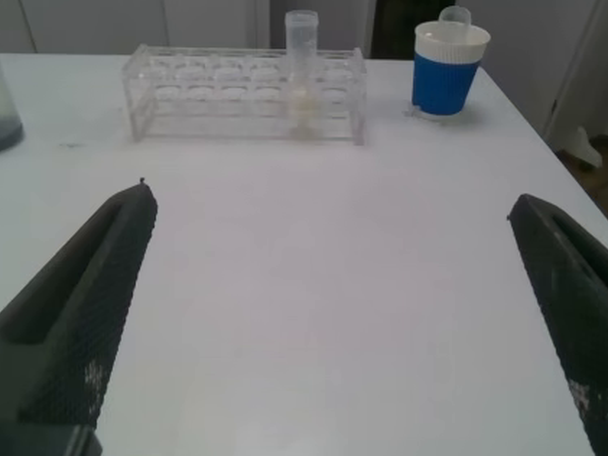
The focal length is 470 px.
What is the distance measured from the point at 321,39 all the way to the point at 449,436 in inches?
47.00

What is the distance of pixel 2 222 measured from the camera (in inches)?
14.80

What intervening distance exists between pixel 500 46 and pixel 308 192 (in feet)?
4.486

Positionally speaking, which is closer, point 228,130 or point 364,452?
point 364,452

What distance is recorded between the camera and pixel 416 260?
356 mm

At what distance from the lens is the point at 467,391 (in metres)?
0.275

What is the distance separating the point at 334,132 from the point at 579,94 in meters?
1.466

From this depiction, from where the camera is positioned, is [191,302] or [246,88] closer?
[191,302]

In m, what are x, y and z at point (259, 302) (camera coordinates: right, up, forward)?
(-0.031, -0.051, 0.321)

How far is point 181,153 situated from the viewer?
0.465 meters

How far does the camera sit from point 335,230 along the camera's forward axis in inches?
14.99

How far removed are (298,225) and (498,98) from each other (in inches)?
13.86

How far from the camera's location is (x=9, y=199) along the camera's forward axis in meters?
0.400

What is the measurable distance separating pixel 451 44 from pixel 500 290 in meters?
0.276

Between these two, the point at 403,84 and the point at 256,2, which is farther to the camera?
the point at 256,2

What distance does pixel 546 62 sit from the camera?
1503 millimetres

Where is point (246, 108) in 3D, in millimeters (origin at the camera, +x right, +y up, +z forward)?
(-61, 126, 494)

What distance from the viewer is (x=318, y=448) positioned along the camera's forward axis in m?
0.248

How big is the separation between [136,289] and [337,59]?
1.041 ft

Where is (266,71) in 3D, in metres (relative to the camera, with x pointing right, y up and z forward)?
(-0.039, 0.163, 0.488)

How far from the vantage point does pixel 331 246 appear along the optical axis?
367mm

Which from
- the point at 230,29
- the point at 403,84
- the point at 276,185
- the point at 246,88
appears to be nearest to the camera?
the point at 276,185

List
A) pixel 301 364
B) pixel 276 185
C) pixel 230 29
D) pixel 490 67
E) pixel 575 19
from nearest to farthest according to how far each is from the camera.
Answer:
pixel 301 364, pixel 276 185, pixel 230 29, pixel 575 19, pixel 490 67
